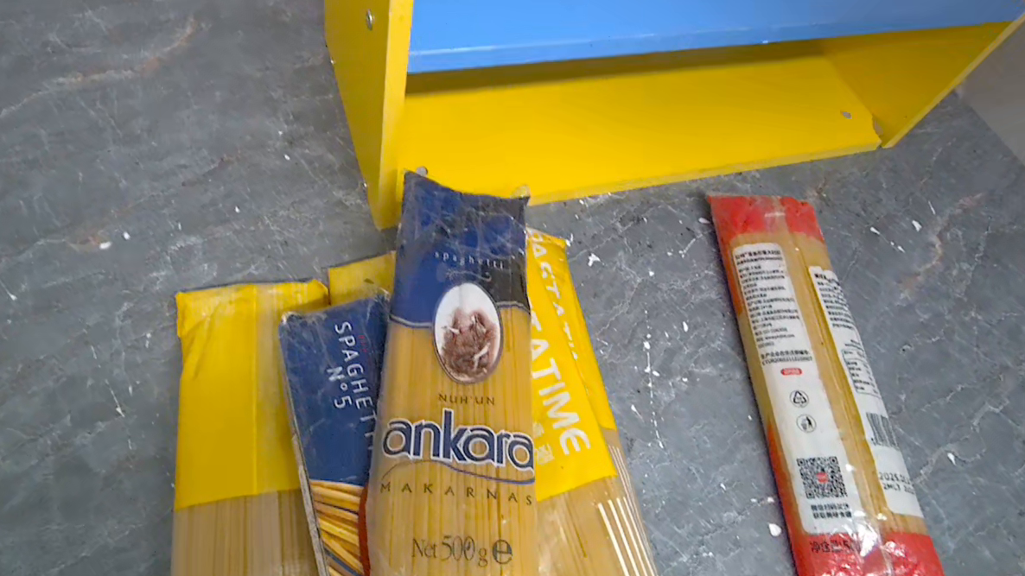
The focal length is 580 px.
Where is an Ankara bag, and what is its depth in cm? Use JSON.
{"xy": [455, 484], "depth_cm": 26.5}
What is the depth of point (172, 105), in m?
0.453
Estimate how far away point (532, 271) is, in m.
0.371
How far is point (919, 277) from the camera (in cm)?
48.5
